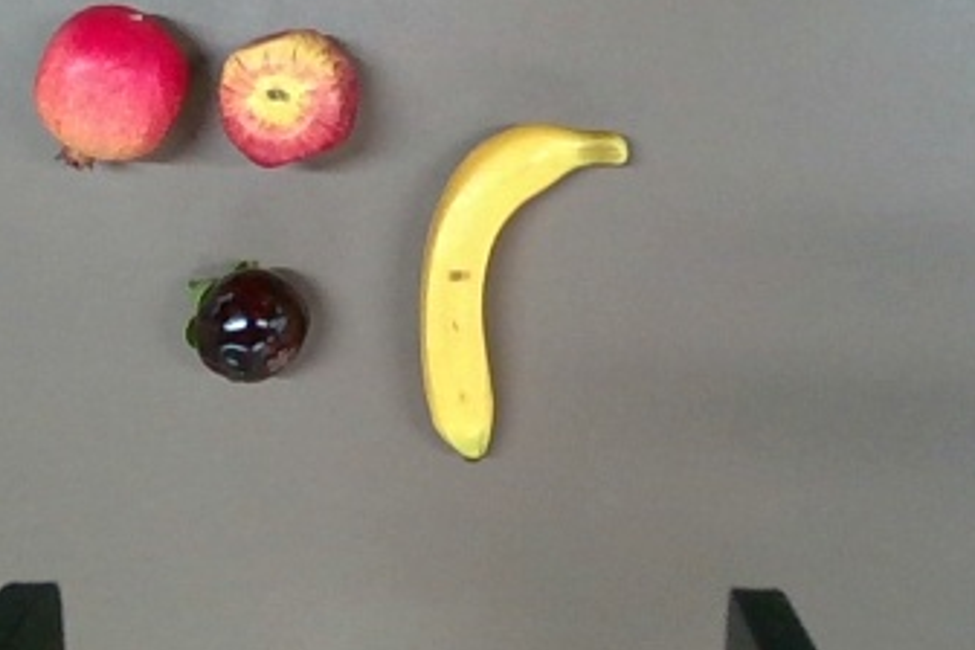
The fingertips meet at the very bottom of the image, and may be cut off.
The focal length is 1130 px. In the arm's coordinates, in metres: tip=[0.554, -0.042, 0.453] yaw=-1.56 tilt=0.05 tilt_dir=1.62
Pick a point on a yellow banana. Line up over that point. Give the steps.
Yellow banana: at (529, 158)
Spot straight below the gripper: (493, 258)
Gap right in the image ≈ 0.021 m
Gap up in the image ≈ 0.056 m
Image right, in the arm's axes = (cos(yaw), sin(yaw)) = (cos(-1.56), sin(-1.56)) = (0.011, -1.000)
Image up, in the arm's axes = (-sin(yaw), cos(yaw)) = (1.000, 0.011)
Move = gap right × image right + gap up × image up = 0.021 × (0.011, -1.000) + 0.056 × (1.000, 0.011) = (0.056, -0.020) m
New position = tip + move = (0.554, -0.042) + (0.056, -0.020) = (0.610, -0.062) m
Distance to move = √(0.056² + (-0.020)²) = 0.059 m
Lined up already (within 0.02 m)? 0.059 ≥ 0.02, so no
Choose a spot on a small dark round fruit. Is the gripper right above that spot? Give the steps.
Small dark round fruit: at (245, 332)
Spot straight below the gripper: (493, 258)
Gap right in the image ≈ -0.127 m
Gap up in the image ≈ -0.032 m
Image right, in the arm's axes = (cos(yaw), sin(yaw)) = (cos(-1.56), sin(-1.56)) = (0.011, -1.000)
Image up, in the arm's axes = (-sin(yaw), cos(yaw)) = (1.000, 0.011)
Move = gap right × image right + gap up × image up = -0.127 × (0.011, -1.000) + (-0.032) × (1.000, 0.011) = (-0.033, 0.127) m
New position = tip + move = (0.554, -0.042) + (-0.033, 0.127) = (0.521, 0.085) m
Distance to move = √((-0.033)² + 0.127²) = 0.131 m
Lined up (within 0.02 m)? 0.131 ≥ 0.02, so no
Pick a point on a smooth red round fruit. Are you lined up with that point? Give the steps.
Smooth red round fruit: at (111, 71)
Spot straight below the gripper: (493, 258)
Gap right in the image ≈ -0.183 m
Gap up in the image ≈ 0.103 m
Image right, in the arm's axes = (cos(yaw), sin(yaw)) = (cos(-1.56), sin(-1.56)) = (0.011, -1.000)
Image up, in the arm's axes = (-sin(yaw), cos(yaw)) = (1.000, 0.011)
Move = gap right × image right + gap up × image up = -0.183 × (0.011, -1.000) + 0.103 × (1.000, 0.011) = (0.101, 0.184) m
New position = tip + move = (0.554, -0.042) + (0.101, 0.184) = (0.655, 0.142) m
Distance to move = √(0.101² + 0.184²) = 0.210 m
Lined up (within 0.02 m)? 0.210 ≥ 0.02, so no
